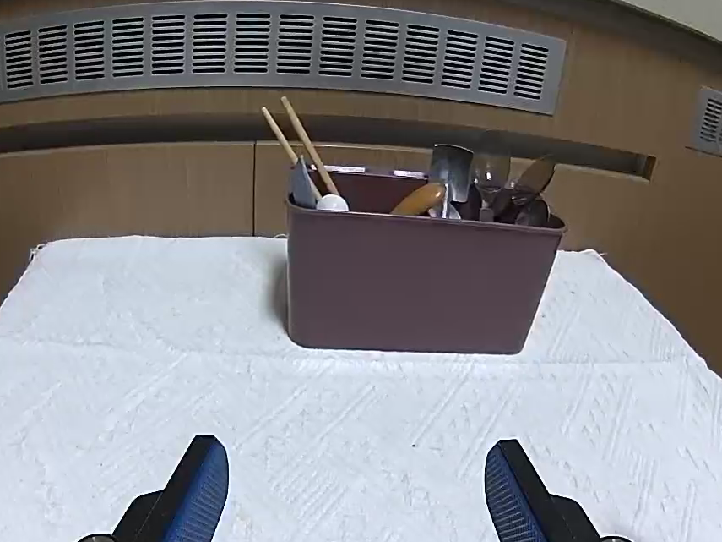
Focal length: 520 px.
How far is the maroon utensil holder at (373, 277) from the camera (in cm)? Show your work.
Real size ≈ 18.0 cm
Edge pixels: (288, 258), (551, 268)
Size in the image = sqrt((551 - 288)^2 + (268 - 258)^2) = 263 px
Depth = focal length * real size / size in the image = 520 * 18.0 / 263 = 35.6 cm
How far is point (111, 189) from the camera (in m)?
0.46
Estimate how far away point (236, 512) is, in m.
0.25
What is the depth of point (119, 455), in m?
0.27
